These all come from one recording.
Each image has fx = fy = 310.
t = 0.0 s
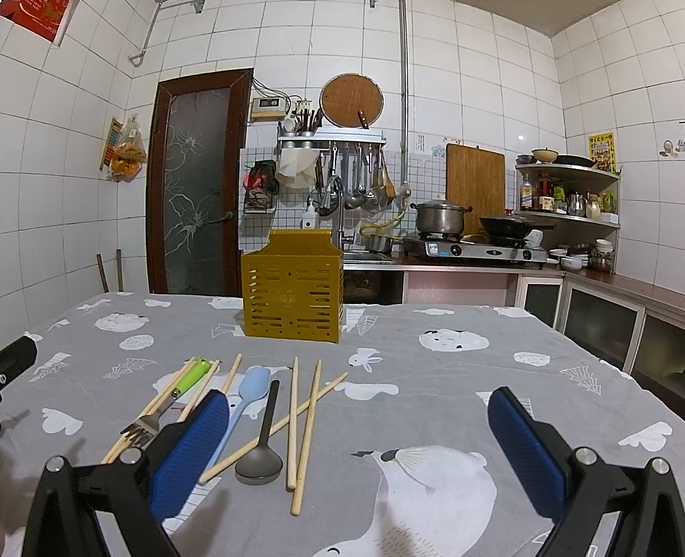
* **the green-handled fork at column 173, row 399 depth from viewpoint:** 0.28 meters.
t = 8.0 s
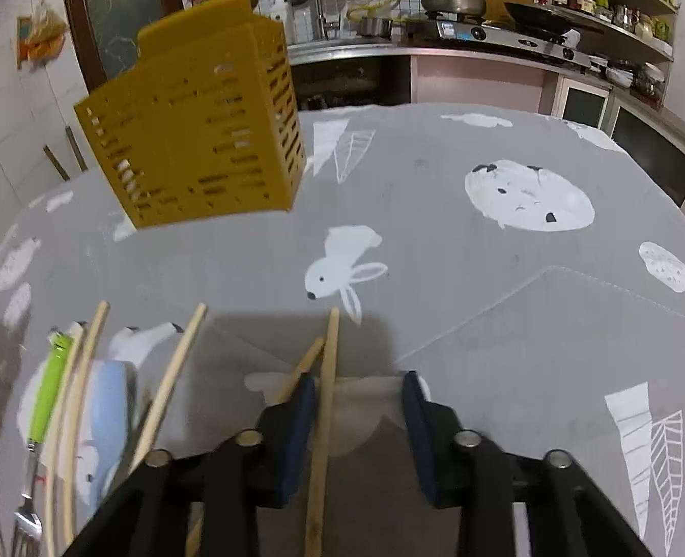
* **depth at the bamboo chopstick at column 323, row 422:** 0.12 meters.
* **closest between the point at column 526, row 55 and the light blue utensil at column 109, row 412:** The light blue utensil at column 109, row 412.
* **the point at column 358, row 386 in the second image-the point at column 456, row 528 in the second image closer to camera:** The point at column 456, row 528 in the second image.
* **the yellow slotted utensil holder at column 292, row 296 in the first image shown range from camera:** 0.46 meters.
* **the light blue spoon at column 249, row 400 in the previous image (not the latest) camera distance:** 0.29 meters.
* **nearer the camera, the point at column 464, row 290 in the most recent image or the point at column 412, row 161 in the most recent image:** The point at column 464, row 290 in the most recent image.
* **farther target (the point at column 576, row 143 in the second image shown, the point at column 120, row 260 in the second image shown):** The point at column 576, row 143 in the second image shown.
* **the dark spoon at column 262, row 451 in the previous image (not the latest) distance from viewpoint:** 0.22 meters.
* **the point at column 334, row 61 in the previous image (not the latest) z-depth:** 1.58 meters.
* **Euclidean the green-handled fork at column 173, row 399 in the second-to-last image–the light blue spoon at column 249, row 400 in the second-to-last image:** 0.09 meters.
